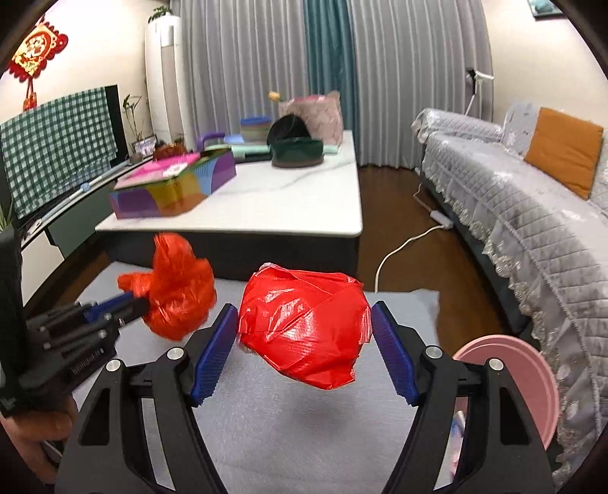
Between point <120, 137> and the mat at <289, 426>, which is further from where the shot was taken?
point <120, 137>

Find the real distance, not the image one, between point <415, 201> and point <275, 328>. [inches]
approximately 57.6 inches

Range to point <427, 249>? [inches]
approximately 36.2 inches

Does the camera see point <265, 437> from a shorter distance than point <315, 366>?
no

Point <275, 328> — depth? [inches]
approximately 4.3 inches

